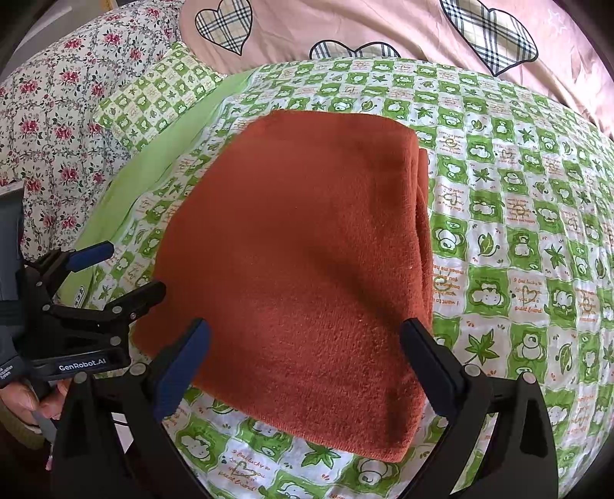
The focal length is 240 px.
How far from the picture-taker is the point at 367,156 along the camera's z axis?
18.9 centimetres

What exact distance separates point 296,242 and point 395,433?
0.448ft

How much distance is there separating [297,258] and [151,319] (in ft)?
0.479

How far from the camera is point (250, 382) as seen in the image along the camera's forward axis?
0.128 metres

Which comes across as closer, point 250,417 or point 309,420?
point 309,420

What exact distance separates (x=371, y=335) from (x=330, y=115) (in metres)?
0.242

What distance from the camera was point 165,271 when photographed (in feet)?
0.602

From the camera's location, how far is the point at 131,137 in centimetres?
43.4

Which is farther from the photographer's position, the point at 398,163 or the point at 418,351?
the point at 398,163

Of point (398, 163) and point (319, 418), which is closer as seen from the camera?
point (319, 418)

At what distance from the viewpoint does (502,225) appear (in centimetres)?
16.2

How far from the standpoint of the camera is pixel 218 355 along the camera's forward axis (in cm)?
14.0

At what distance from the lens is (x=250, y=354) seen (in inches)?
5.33

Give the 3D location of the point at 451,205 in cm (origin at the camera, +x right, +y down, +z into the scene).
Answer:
(14.1, -4.6, 19.2)

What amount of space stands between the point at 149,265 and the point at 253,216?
0.540 ft

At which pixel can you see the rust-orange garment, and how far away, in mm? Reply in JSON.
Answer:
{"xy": [299, 245], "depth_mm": 158}

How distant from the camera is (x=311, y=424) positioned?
4.26 inches

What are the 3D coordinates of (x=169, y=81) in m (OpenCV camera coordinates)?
(-0.362, -0.461, 0.430)
